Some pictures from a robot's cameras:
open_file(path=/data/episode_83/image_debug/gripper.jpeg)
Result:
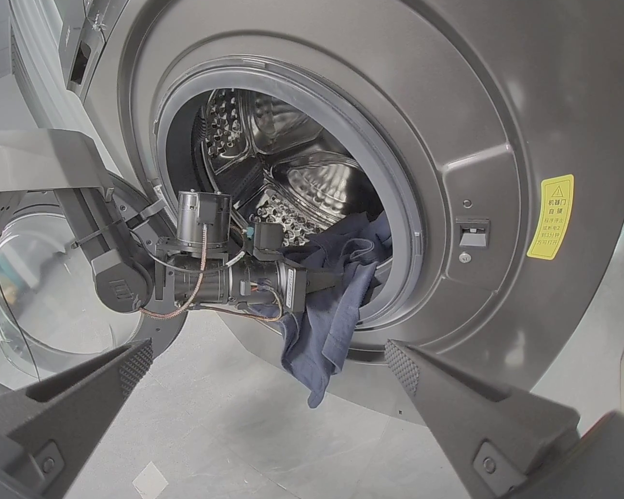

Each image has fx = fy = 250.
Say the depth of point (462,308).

Approx. 19.9 cm.

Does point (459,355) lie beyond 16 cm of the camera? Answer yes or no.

Yes.

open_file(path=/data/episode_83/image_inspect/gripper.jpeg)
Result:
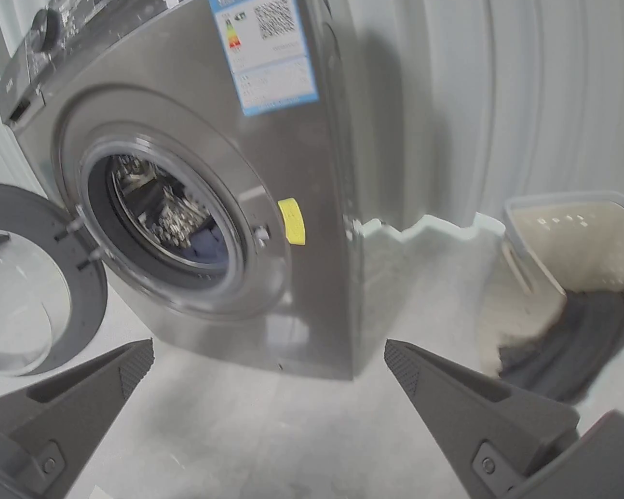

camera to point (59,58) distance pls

Approx. 14.5 cm.

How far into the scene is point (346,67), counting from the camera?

Approx. 60.6 cm.

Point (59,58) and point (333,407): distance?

Approx. 79.5 cm.

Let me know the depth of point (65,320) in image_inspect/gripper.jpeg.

Approx. 37.4 cm.

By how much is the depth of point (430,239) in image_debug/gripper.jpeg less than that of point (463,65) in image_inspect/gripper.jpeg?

37.9 cm.

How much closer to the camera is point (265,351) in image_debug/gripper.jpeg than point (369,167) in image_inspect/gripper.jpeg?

23.2 cm.

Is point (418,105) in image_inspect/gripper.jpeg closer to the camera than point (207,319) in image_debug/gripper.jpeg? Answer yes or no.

Yes.

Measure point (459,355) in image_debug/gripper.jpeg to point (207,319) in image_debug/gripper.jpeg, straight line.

Approx. 81.0 cm.

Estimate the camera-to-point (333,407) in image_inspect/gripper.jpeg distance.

Approx. 54.6 cm.

